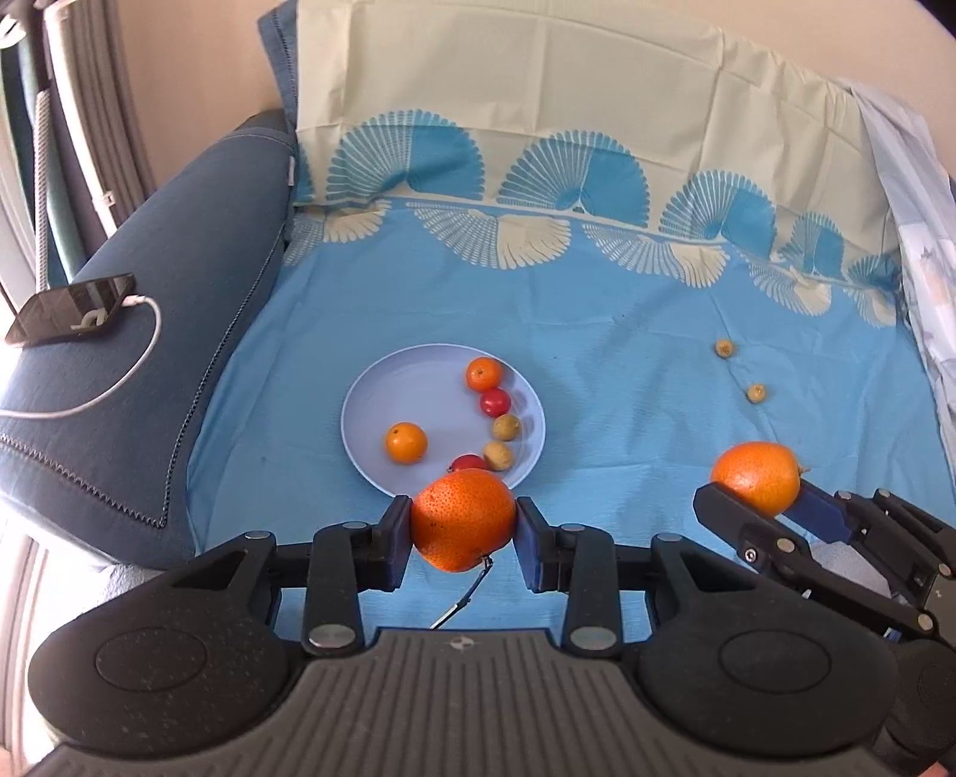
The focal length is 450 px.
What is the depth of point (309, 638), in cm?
5.9
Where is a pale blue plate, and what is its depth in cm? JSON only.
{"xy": [383, 395], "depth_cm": 44.1}
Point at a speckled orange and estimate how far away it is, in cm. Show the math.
Location: (462, 517)
Opposite edges: (419, 552), (503, 483)
Span in pixels = sqrt((503 - 419)**2 + (552 - 483)**2) = 109 px
Physical span ~ 3.3 cm
Distance from the camera = focal length * physical span / span in pixels = 450 * 3.3 / 109 = 13.6 cm
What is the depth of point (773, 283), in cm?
64.2
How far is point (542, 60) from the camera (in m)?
0.527
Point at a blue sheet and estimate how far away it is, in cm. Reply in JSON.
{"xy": [628, 371], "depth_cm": 49.7}
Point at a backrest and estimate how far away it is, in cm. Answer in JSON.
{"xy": [568, 108], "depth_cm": 57.9}
